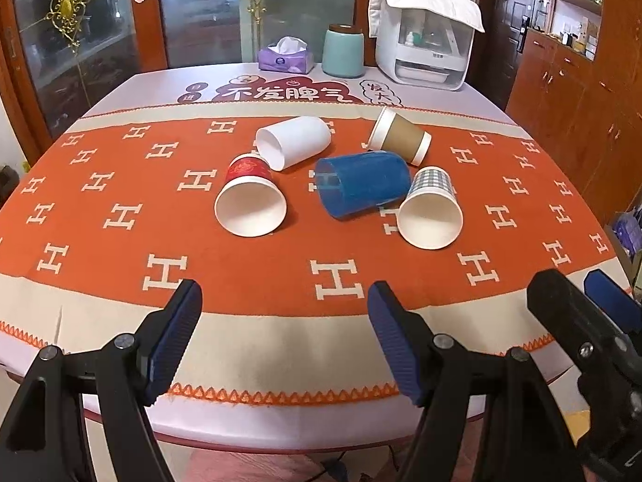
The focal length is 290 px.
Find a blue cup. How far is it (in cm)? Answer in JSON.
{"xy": [353, 182], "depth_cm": 30.1}
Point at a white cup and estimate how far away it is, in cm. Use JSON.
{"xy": [289, 142], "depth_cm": 36.8}
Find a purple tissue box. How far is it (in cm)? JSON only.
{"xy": [299, 62], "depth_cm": 69.5}
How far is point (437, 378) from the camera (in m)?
0.060
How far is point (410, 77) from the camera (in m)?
0.682
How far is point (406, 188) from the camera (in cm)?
32.9
